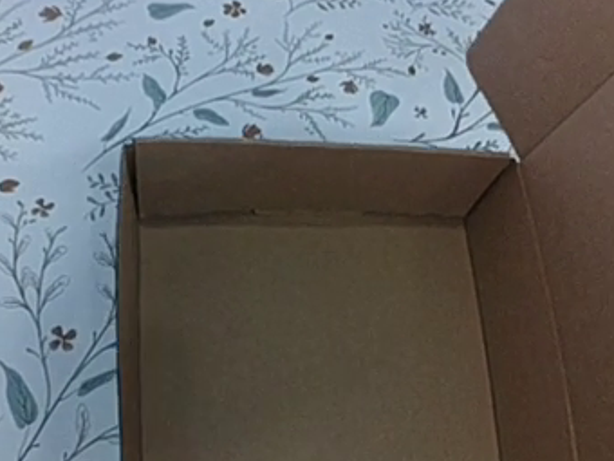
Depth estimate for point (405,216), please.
33.4 cm

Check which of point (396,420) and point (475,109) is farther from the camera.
Point (475,109)

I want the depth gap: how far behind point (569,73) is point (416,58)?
18.0 cm

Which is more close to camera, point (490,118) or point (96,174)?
Point (96,174)

